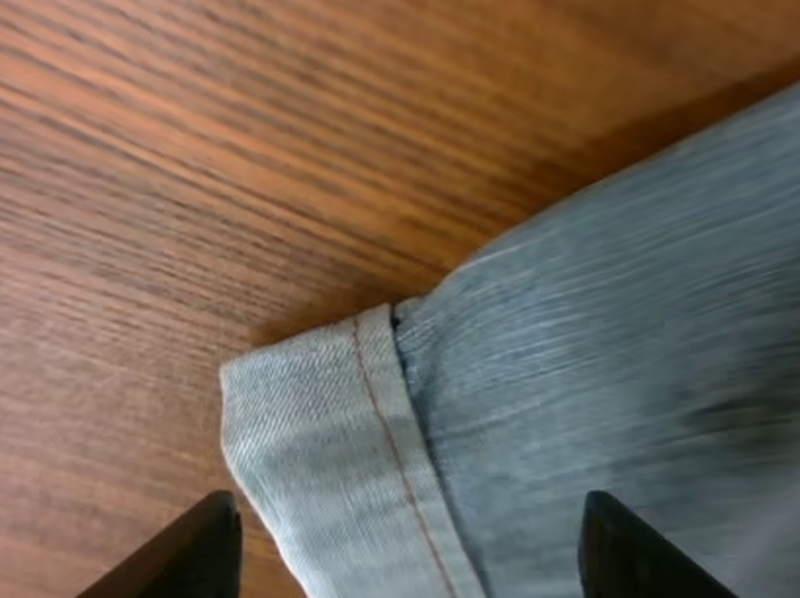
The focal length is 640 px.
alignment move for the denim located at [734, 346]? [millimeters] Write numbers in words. right by fifty-eight millimetres and up by fourteen millimetres
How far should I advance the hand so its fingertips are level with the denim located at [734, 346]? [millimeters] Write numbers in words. twenty-eight millimetres
